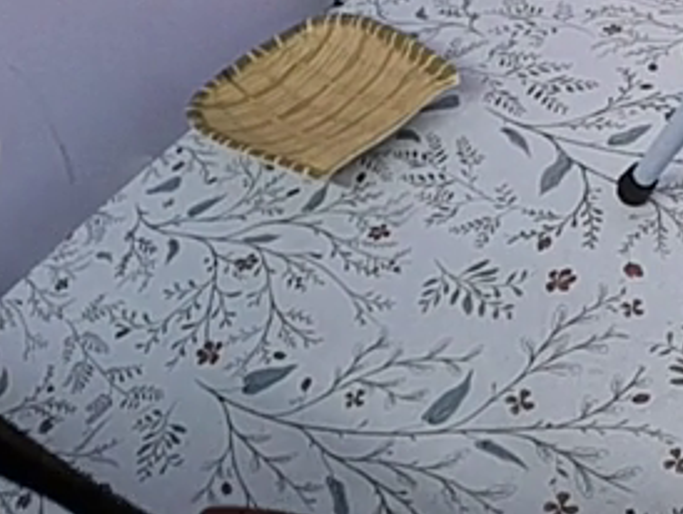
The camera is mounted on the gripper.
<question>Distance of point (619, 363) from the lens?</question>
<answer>From the viewpoint of this photo, point (619, 363) is 388 mm away.</answer>
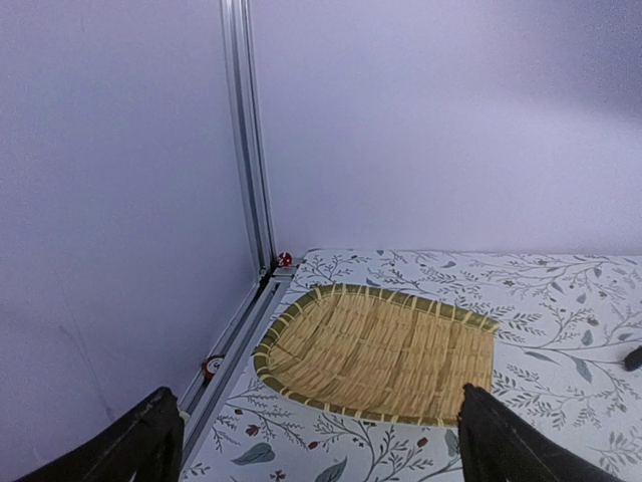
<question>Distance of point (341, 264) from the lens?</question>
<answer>From the viewpoint of this photo, point (341, 264) is 493 mm away.</answer>
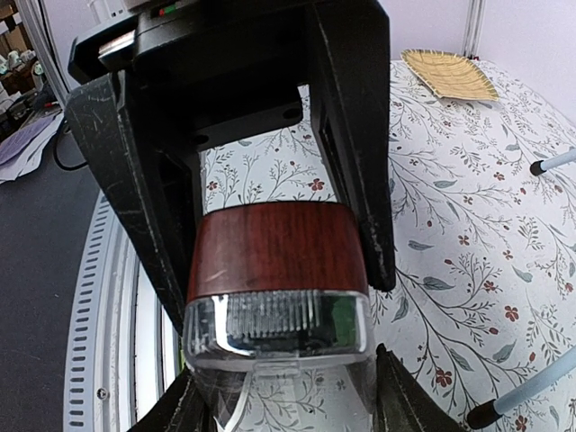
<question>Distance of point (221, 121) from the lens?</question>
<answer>From the viewpoint of this photo, point (221, 121) is 114 mm away.</answer>
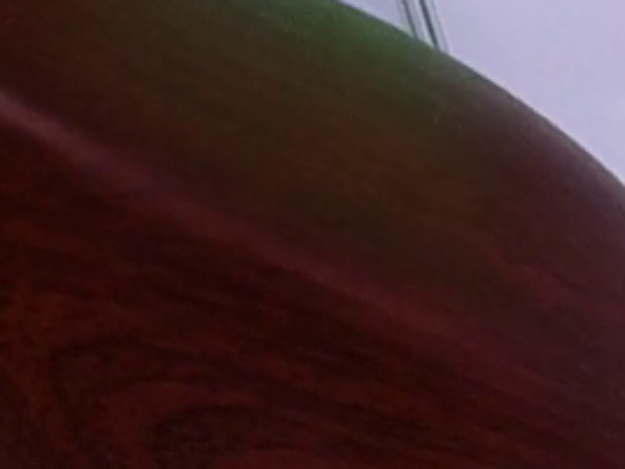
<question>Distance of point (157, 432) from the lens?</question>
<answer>From the viewpoint of this photo, point (157, 432) is 92 mm away.</answer>
